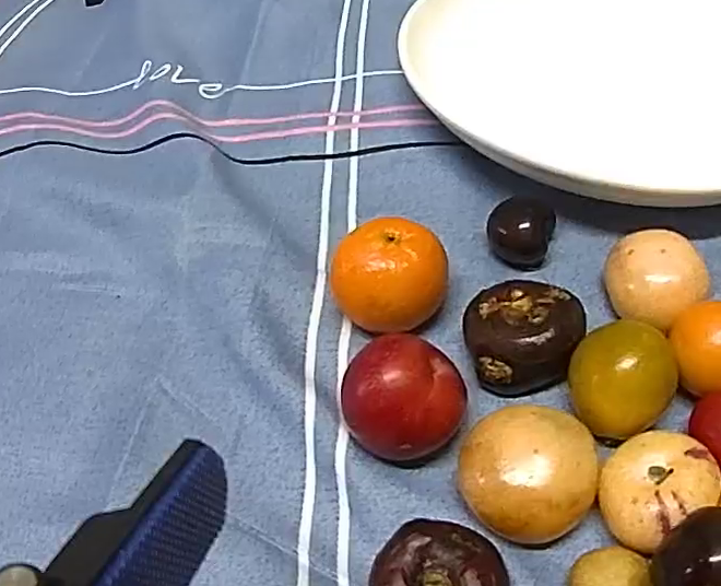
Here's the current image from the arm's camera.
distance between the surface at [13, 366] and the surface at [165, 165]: 129 mm.
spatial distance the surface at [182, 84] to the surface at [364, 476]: 282 mm.
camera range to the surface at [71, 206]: 335 mm.
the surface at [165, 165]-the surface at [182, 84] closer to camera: The surface at [165, 165].
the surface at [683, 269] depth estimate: 241 mm.
